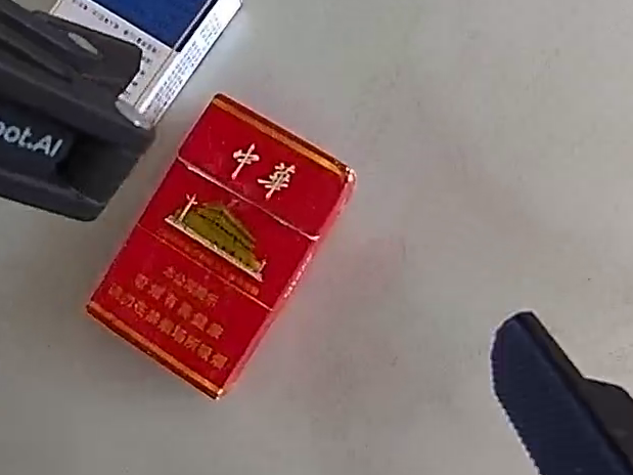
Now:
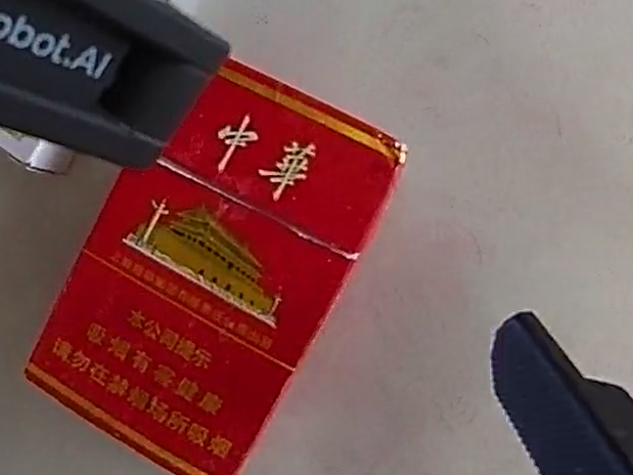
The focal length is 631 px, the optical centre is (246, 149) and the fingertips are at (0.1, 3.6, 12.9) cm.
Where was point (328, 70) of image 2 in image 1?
[312, 117]
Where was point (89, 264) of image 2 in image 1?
[140, 234]
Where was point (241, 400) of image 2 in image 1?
[235, 329]
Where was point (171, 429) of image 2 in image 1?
[186, 348]
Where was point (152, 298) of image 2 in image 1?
[182, 258]
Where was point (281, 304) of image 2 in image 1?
[266, 266]
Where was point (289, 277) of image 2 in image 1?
[273, 249]
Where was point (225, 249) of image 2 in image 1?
[232, 229]
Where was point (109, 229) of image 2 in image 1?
[156, 212]
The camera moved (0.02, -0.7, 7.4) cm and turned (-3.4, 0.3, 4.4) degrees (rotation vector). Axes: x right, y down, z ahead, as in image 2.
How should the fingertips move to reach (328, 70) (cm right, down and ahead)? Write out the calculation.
In image 1: (312, 117)
Lens distortion: too large to triangulate
Depth by eye ≈ 15.8 cm
Right of the camera = (x - centre x) · depth / focal length = (328 - 246) · 15.8 / 631 = 2.1 cm
Down from the camera = (y - centre y) · depth / focal length = (70 - 149) · 15.8 / 631 = -2.0 cm
From the fingertips = (right, down, depth) - fingertips = (2.1, -2.0, 15.8) - (0.1, 3.6, 12.9) = (2.0, -5.6, 2.9) cm
Between the fingers? no
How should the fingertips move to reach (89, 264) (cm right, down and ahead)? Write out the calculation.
In image 1: (140, 234)
Lens distortion: small
Without the rotation = (140, 234) rotated by (3.4, -0.3, -4.4) degrees = (143, 204)
Parallax in y = 204 - 264 = -60 px
Pixels from centre = 204 - 149 = 55 px
Depth = (focal length · move down - pixels from centre · move ahead) / parallax = (631 · (-0.7) - 55 · 7.4) / (-60) = (-441.7 - 407) / (-60) = -848.7 / (-60) = 14.1 cm
Right of the camera ≈ -3.7 cm
Down from the camera ≈ 2.7 cm
From the fingertips = (right, down, depth) - fingertips = (-3.7, 2.7, 14.1) - (0.1, 3.6, 12.9) = (-3.8, -0.9, 1.2) cm
Between the fingers? maybe
